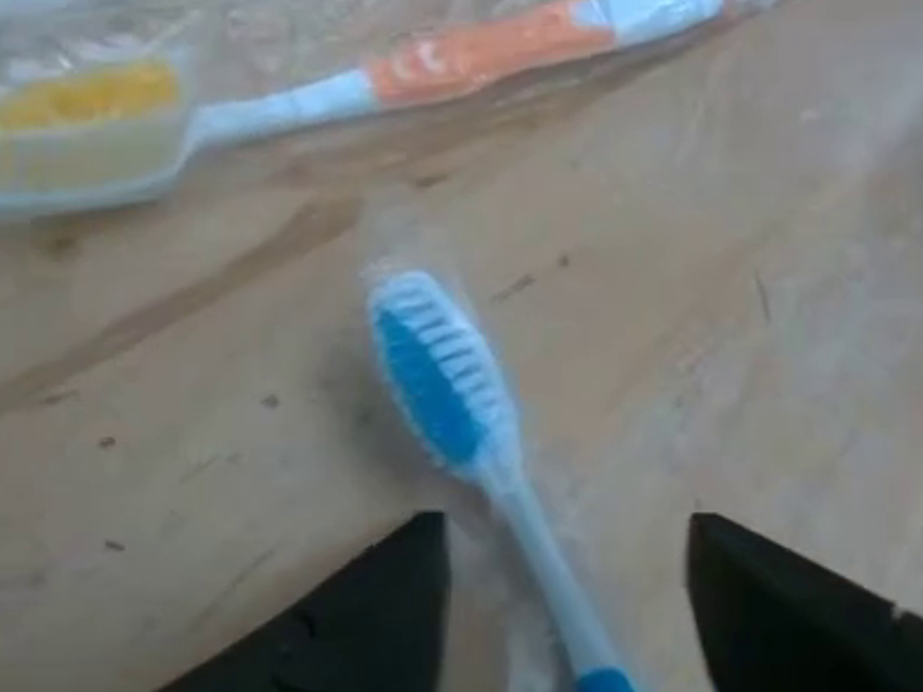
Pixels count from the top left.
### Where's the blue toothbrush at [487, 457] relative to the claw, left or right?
Left.

